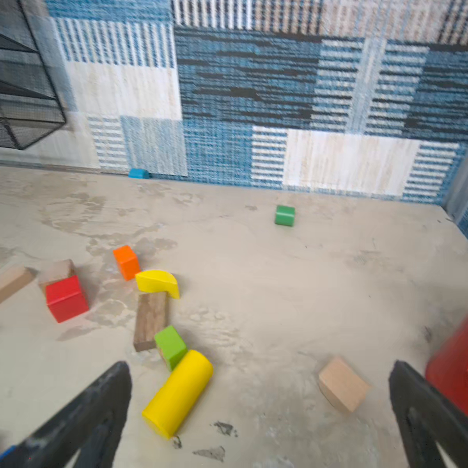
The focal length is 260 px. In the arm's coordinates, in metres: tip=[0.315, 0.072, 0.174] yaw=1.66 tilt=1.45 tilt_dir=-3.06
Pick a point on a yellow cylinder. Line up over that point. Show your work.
Yellow cylinder: pixel (165, 413)
Going straight down, the gripper lands: below the image
Offset right in the image ≈ -0.069 m
Offset up in the image ≈ 0.045 m
Image right, in the arm's axes = (cos(yaw), sin(yaw)) = (cos(1.66), sin(1.66)) = (-0.089, 0.996)
Image up, in the arm's axes = (-sin(yaw), cos(yaw)) = (-0.996, -0.089)
Move = offset right × image right + offset up × image up = -0.069 × (-0.089, 0.996) + 0.045 × (-0.996, -0.089) = (-0.039, -0.073) m
Target = tip + move = (0.315, 0.072) + (-0.039, -0.073) = (0.276, -0.001) m
Length of the move = √((-0.039)² + (-0.073)²) = 0.083 m
Lined up already (within 0.02 m)? 0.083 ≥ 0.02, so no
